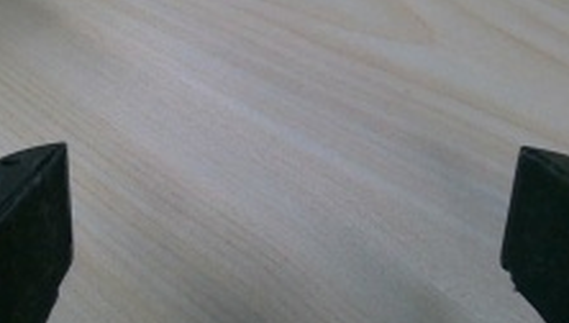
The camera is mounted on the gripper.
Estimate the camera's range to point x=80, y=203. No need to be exact. Don't use digits.
fourteen centimetres

distance point x=567, y=198 and point x=80, y=203
No need to be exact. Don't use digits.
eleven centimetres

How far is point x=301, y=124 from point x=529, y=137? No need to be exact. Don't use digits.
six centimetres

Give me the direct distance from point x=426, y=111 to point x=185, y=137. No need to be exact. Don't use digits.
six centimetres

If I'm looking through this camera, how far away is point x=301, y=124? No need to be exact. Don't use digits.
fifteen centimetres

Work out how far point x=185, y=137 is from the camera's viewpoint. No need to be exact. Don't use digits.
fifteen centimetres

